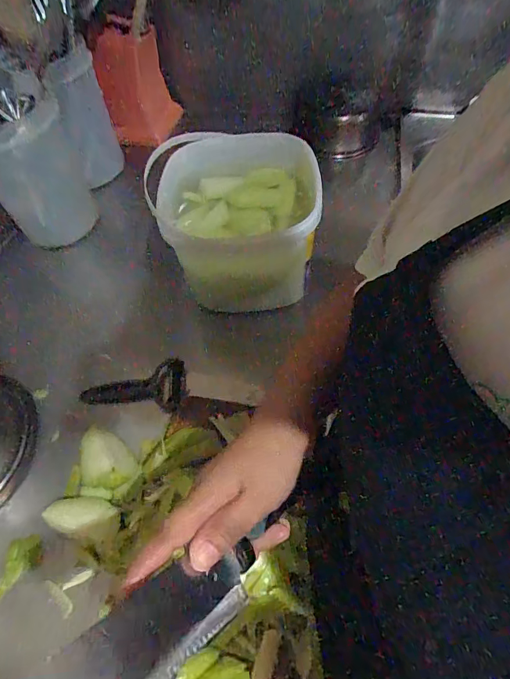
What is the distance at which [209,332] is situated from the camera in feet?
2.186

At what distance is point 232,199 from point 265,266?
139mm

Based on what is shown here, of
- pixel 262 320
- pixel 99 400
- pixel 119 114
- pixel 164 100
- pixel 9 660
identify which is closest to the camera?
pixel 9 660

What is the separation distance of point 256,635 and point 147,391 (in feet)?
1.074

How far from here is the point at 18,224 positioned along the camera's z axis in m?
0.700

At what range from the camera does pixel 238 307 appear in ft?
2.023

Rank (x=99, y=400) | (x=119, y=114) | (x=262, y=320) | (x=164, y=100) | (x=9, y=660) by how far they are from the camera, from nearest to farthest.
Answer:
(x=9, y=660) < (x=99, y=400) < (x=262, y=320) < (x=164, y=100) < (x=119, y=114)

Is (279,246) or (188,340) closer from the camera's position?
(279,246)

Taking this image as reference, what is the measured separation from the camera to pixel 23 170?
0.623 m

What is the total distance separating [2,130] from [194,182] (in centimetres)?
27.9

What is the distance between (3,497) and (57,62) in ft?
2.126

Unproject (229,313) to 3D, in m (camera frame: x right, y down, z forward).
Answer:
(-0.039, -0.040, 0.631)

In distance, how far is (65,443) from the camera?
541 mm

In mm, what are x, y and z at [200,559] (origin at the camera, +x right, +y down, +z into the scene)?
(-32, 131, 242)

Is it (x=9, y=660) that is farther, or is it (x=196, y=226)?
(x=196, y=226)

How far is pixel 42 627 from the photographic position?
42.7 cm

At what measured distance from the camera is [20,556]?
1.518 feet

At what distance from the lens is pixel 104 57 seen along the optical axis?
27.81 inches

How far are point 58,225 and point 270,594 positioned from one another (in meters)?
0.672

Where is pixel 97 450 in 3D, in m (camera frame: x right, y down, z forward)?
(-0.190, 0.133, 0.490)

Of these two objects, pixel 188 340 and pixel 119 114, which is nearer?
pixel 188 340

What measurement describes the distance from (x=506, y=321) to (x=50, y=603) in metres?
0.511

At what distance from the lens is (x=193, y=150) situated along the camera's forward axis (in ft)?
1.942
